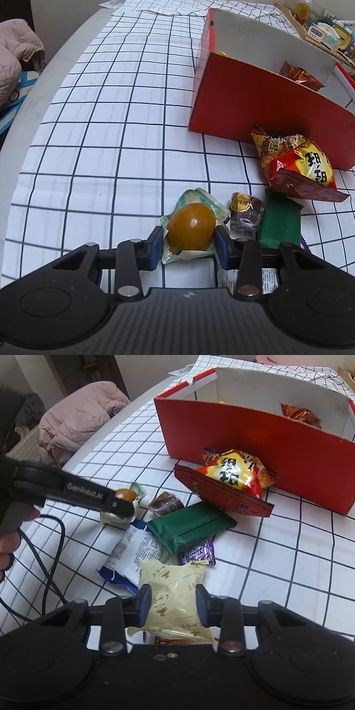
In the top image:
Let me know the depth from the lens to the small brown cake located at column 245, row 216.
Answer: Roughly 17.5 centimeters.
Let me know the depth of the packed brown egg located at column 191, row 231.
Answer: Roughly 13.8 centimeters.
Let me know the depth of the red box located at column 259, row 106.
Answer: Roughly 19.3 centimeters.
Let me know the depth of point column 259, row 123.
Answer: Roughly 21.5 centimeters.
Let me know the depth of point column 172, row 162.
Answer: Roughly 22.1 centimeters.
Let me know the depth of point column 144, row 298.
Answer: Roughly 5.8 centimeters.
